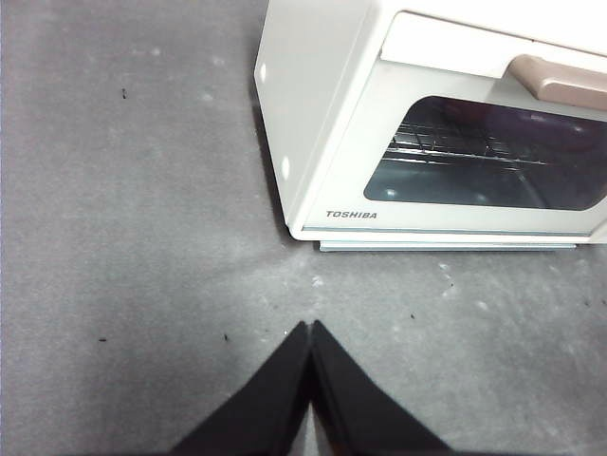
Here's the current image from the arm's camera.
<question>Distance from the jaw tips to the handle along the approach axis?</question>
<answer>The fingertips would draw level with the handle after a forward move of 0.122 meters.</answer>
<question>sideways and vertical correction to aim the gripper at the handle?</question>
<answer>You point straight at the handle after moving 0.120 meters to the right and 0.063 meters up.</answer>
